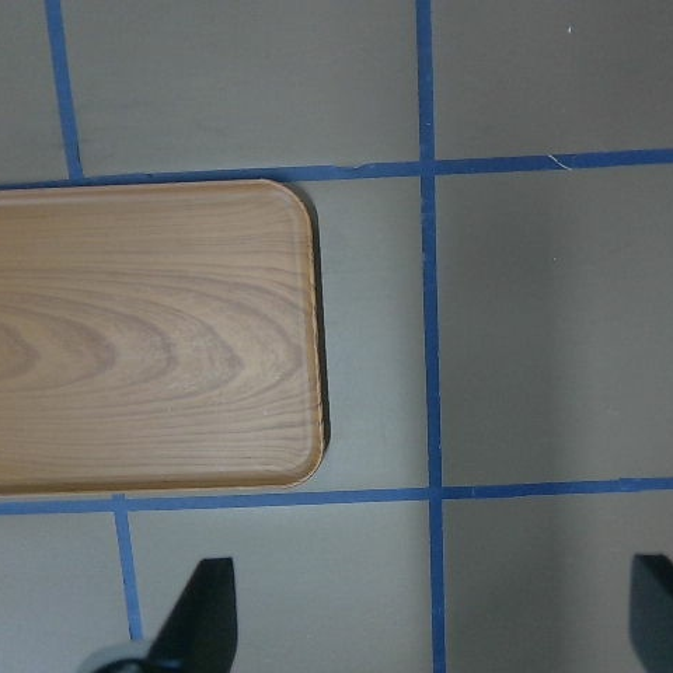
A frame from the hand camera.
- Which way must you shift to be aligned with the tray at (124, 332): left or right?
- left
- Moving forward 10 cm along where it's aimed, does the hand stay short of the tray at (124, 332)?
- yep
